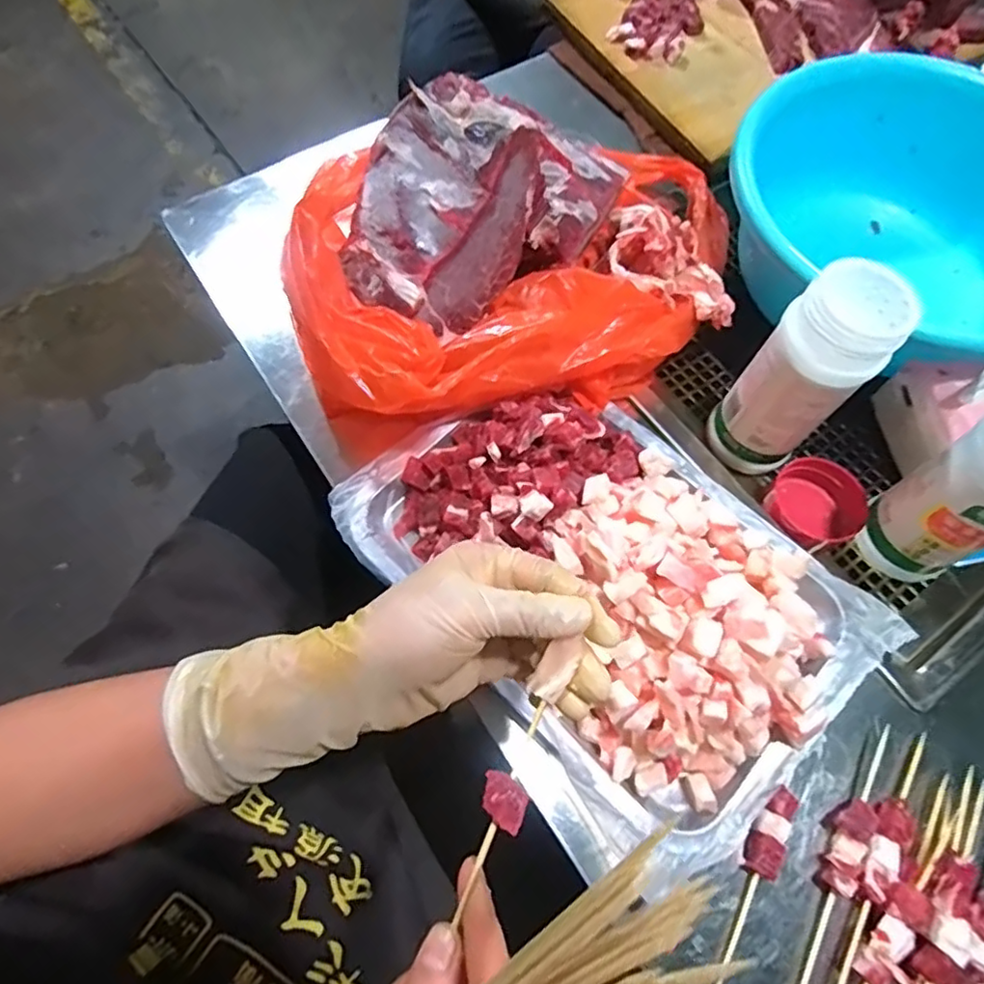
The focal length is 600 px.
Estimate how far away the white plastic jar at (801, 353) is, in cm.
40.2
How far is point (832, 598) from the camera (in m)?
0.34
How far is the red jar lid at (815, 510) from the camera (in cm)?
44.4
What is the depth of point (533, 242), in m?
0.38
